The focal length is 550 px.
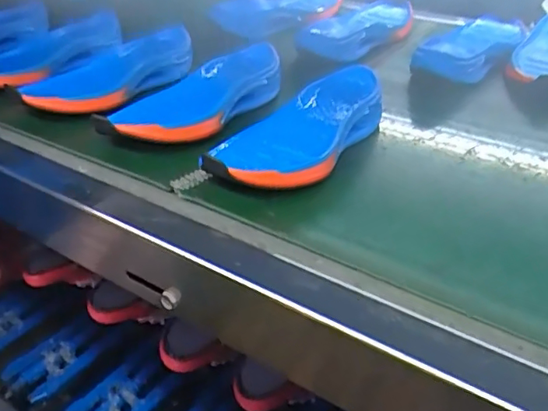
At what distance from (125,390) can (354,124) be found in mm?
505

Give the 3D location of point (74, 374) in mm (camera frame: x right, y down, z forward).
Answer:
(-299, 253, 825)

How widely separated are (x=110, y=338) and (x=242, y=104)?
468mm

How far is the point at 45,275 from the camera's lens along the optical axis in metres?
0.849

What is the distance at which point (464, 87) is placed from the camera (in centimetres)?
66.1

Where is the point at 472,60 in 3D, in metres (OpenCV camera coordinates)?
(0.234, -0.171, 0.648)

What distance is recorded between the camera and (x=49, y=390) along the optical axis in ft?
2.625

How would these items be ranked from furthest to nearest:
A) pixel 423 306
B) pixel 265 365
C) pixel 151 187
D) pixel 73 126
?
pixel 265 365
pixel 73 126
pixel 151 187
pixel 423 306

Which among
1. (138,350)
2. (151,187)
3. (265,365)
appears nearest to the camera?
(151,187)

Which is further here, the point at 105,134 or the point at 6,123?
the point at 6,123

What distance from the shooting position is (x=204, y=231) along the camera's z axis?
0.433 meters

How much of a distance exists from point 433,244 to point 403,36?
466 millimetres

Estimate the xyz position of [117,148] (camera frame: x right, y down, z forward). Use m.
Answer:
(-0.154, -0.057, 0.545)

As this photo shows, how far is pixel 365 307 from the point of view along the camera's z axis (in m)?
0.360

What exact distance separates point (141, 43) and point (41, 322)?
0.486m

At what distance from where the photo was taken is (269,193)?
46.9 centimetres

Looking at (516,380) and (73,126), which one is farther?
(73,126)

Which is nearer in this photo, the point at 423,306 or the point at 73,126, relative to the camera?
the point at 423,306

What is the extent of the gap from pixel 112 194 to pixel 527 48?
542 millimetres

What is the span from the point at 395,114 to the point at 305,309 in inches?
13.22

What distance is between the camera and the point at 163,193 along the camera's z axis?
18.90 inches

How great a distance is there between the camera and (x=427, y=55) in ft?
2.152

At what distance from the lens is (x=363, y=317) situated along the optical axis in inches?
13.85
